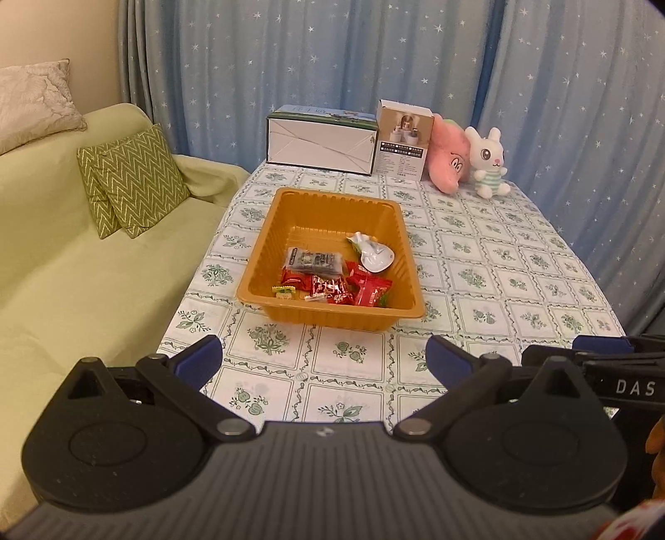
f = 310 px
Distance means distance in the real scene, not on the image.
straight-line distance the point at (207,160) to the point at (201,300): 1136 mm
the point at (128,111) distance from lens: 1071 mm
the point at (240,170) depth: 1151 mm
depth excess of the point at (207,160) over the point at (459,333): 931 mm
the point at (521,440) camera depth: 47 mm
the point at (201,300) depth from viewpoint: 403 mm
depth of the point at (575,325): 414 mm
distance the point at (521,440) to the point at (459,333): 387 mm
